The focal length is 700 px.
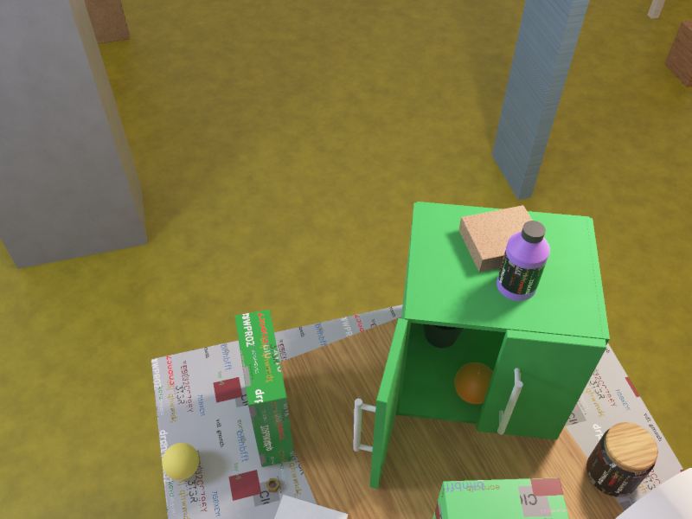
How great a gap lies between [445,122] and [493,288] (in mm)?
1890

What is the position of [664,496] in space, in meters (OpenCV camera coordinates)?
(0.228, 0.169, 0.499)

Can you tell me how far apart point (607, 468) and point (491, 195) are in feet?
5.186

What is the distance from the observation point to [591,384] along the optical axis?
1.258 meters

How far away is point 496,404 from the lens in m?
1.118

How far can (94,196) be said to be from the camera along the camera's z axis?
7.128 ft

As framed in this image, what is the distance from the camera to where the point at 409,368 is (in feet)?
4.156

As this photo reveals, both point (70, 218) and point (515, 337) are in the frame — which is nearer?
point (515, 337)

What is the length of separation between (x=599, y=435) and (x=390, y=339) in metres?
0.398

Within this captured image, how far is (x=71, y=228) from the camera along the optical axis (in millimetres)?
2246

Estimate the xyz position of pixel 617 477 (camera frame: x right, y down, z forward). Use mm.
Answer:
(416, 334, 1073)

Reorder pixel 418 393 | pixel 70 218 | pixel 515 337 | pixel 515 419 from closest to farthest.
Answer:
1. pixel 515 337
2. pixel 515 419
3. pixel 418 393
4. pixel 70 218

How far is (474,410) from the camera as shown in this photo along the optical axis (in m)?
1.213

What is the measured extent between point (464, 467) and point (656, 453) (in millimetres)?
295

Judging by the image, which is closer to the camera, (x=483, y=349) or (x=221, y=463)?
(x=221, y=463)

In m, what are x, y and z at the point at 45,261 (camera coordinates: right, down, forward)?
(-0.999, 0.007, 2.325)

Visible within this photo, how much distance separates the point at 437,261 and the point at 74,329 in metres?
1.496

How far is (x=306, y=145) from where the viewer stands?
271.9cm

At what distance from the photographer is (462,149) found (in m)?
2.710

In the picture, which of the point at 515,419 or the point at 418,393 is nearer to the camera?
the point at 515,419

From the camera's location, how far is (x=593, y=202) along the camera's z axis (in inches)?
99.53

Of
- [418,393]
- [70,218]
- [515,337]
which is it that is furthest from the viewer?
[70,218]

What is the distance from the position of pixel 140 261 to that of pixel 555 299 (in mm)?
1660
